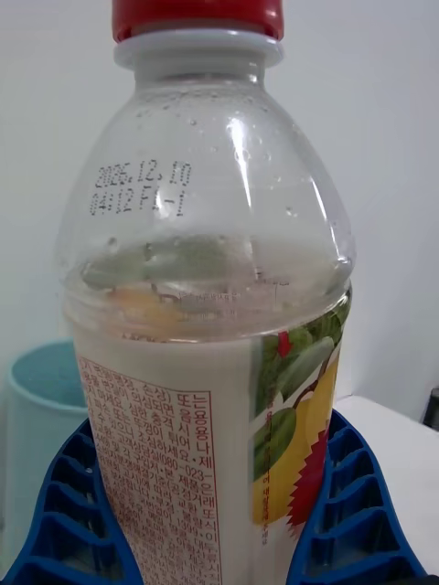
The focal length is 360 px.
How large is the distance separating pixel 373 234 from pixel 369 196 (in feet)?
0.28

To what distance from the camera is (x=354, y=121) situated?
0.60 meters

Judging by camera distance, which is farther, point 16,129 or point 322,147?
point 322,147

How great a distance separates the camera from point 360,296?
79.7 cm

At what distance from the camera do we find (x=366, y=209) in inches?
27.81

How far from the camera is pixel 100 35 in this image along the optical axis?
0.34 m

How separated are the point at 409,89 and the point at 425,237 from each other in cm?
36.6

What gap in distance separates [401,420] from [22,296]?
86.2 cm

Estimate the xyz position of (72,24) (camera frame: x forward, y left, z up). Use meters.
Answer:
(0.323, 0.132, 0.246)

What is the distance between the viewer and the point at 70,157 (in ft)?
1.15

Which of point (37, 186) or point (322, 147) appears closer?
point (37, 186)

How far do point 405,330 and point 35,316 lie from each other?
944 millimetres

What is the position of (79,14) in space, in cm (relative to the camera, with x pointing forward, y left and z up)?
(32.5, 12.7, 25.6)

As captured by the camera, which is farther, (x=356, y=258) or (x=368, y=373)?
(x=368, y=373)

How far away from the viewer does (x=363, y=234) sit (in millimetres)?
728

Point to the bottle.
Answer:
(206,366)

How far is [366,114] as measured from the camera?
0.62m

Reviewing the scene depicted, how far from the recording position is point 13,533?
0.989 feet
